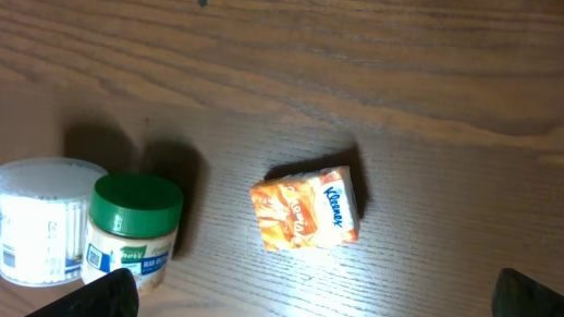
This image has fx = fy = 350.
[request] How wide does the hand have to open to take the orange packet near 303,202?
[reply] 7.4 cm
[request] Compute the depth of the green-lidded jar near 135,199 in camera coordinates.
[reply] 26.1 cm
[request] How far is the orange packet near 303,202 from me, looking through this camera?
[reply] 24.9 cm
